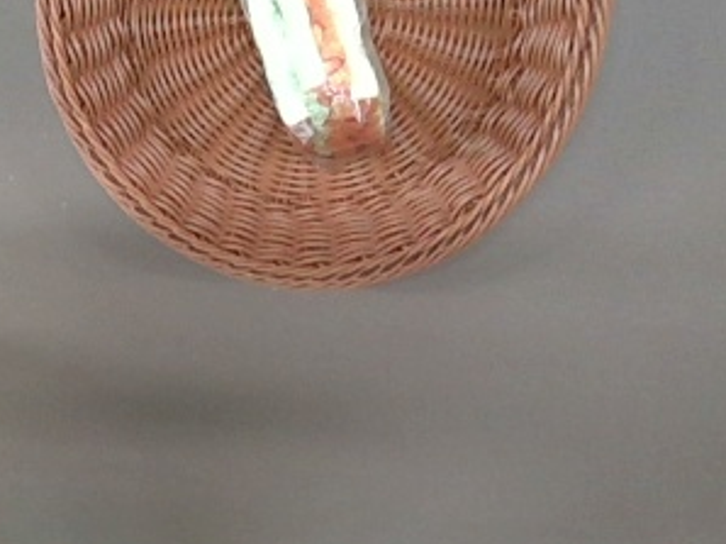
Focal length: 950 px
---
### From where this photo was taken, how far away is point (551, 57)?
About 52.4 centimeters from the camera.

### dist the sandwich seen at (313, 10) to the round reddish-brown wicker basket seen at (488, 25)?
Approximately 12.4 centimeters.

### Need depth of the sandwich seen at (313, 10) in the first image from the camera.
The depth is 46.3 centimeters.

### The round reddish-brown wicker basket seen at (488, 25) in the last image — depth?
54.7 centimeters from the camera.

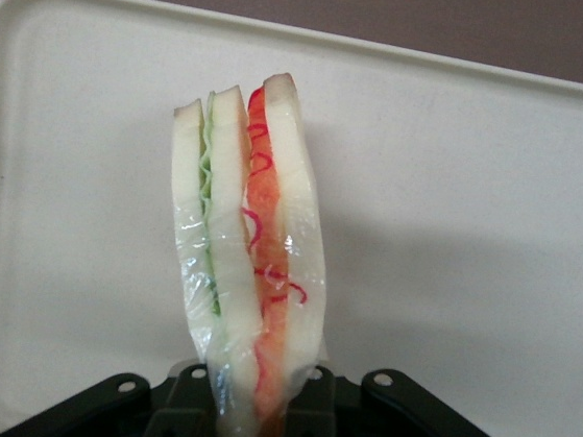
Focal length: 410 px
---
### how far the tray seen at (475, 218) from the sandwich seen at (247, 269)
About 15.5 centimeters, straight-line.

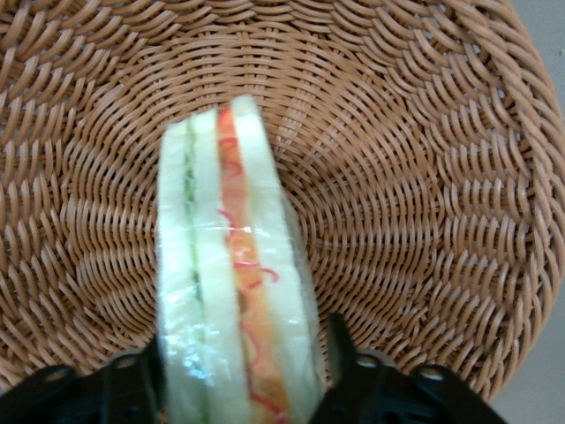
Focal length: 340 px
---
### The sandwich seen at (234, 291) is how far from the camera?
The depth is 12.6 centimeters.

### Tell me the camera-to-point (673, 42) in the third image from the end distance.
It's 55.9 centimeters away.

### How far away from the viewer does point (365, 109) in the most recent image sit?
Its depth is about 17.8 centimeters.

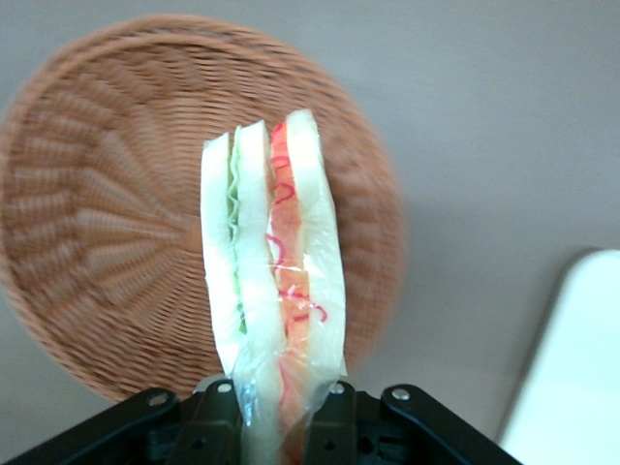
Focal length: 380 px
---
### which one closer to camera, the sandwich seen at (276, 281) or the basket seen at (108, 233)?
The sandwich is closer to the camera.

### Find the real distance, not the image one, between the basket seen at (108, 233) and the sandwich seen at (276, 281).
Best guess: 24.7 centimeters.

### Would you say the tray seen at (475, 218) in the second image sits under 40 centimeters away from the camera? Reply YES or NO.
YES

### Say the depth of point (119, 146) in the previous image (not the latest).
That's 18.5 centimeters.

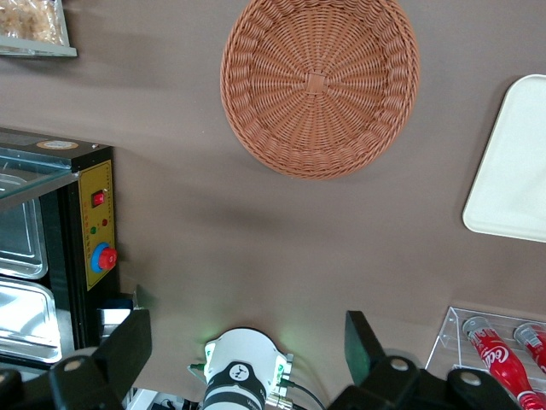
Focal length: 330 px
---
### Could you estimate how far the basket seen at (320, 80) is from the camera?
That's 52.9 centimeters.

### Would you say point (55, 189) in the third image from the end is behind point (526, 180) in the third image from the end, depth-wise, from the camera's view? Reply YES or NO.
YES

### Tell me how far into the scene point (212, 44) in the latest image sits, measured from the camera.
Approximately 53.8 centimeters.

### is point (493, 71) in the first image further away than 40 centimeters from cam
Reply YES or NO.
YES

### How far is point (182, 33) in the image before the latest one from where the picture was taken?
Somewhere near 23.3 centimeters.

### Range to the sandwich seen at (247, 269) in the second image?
11.0 centimeters, roughly.

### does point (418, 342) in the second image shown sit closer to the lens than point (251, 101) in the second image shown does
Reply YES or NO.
NO

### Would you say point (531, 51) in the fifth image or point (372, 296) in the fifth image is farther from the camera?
Point (372, 296) in the fifth image lies farther out.

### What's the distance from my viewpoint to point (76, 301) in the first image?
Maybe 60.4 centimeters.

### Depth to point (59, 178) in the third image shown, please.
Roughly 19.0 centimeters.

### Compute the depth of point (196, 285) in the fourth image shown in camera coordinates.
Depth: 31.5 centimeters.

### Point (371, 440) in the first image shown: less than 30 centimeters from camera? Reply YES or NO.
NO

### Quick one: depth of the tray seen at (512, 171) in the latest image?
55.7 centimeters or so.

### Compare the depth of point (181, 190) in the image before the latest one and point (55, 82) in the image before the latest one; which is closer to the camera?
Point (55, 82) in the image before the latest one is closest.

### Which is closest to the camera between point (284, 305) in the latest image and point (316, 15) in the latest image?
point (316, 15) in the latest image

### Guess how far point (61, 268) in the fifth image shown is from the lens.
It's 57.6 centimeters away.

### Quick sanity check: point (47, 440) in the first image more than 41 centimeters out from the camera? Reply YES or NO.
YES

